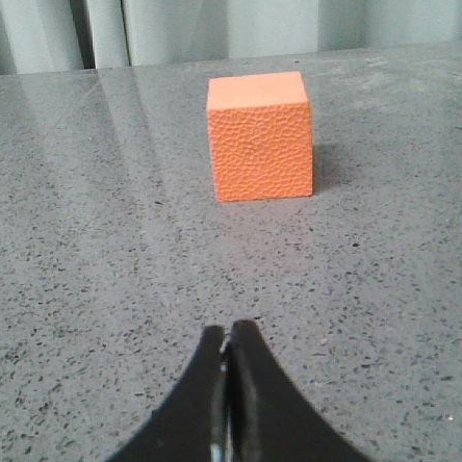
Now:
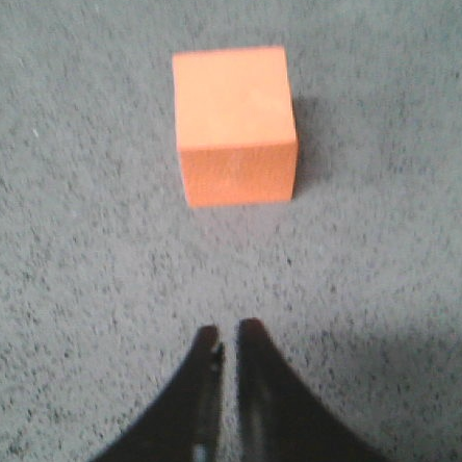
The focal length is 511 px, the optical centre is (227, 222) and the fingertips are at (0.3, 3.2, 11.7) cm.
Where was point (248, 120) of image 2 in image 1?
[269, 95]
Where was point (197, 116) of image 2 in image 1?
[225, 97]
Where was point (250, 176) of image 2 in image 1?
[272, 155]
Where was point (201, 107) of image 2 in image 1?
[229, 94]
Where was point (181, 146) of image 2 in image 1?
[210, 109]
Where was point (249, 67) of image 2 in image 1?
[271, 78]
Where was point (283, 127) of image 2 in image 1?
[298, 97]
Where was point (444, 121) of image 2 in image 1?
[454, 150]
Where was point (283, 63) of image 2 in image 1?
[300, 77]
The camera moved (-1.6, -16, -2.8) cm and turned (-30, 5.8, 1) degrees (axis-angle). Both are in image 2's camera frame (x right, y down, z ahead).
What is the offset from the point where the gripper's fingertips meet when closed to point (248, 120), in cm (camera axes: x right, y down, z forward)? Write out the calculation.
Same point in image 1: (269, 95)
Lens distortion: small
Corrected for the turn = (269, 95) rotated by (30, -5.8, -1) degrees = (215, -270)
Disparity in y = -270 − 120 = -390 px
Pixels from centre = -270 − 222 = -492 px
Depth = (focal length × move down − pixels from centre × move ahead) ÷ disparity = (511 × (-16) − (-492) × (-2.8)) ÷ (-390) = (-8176 − 1377.6) ÷ (-390) = -9553.6 ÷ (-390) = 24.5 cm
Right of the camera = (x − centre x) × depth ÷ focal length = (248 − 227) × 24.5 ÷ 511 = 1.0 cm
Down from the camera = (y − centre y) × depth ÷ focal length = (120 − 222) × 24.5 ÷ 511 = -4.9 cm
Offset = (right, down, depth) − fingertips = (1.0, -4.9, 24.5) − (0.3, 3.2, 11.7) = (0.7, -8.1, 12.8) cm
Would closing now pinch that exact spot? no
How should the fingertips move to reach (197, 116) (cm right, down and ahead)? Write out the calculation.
Same point in image 1: (225, 97)
Lens distortion: small
Corrected for the turn = (225, 97) rotated by (30, -5.8, -1) degrees = (156, -269)
Disparity in y = -269 − 116 = -385 px
Pixels from centre = -269 − 222 = -491 px
Depth = (focal length × move down − pixels from centre × move ahead) ÷ disparity = (511 × (-16) − (-491) × (-2.8)) ÷ (-385) = (-8176 − 1374.8) ÷ (-385) = -9550.8 ÷ (-385) = 24.8 cm
Right of the camera = (x − centre x) × depth ÷ focal length = (197 − 227) × 24.8 ÷ 511 = -1.5 cm
Down from the camera = (y − centre y) × depth ÷ focal length = (116 − 222) × 24.8 ÷ 511 = -5.1 cm
Offset = (right, down, depth) − fingertips = (-1.5, -5.1, 24.8) − (0.3, 3.2, 11.7) = (-1.8, -8.3, 13.1) cm
Would closing now pinch that exact spot? no
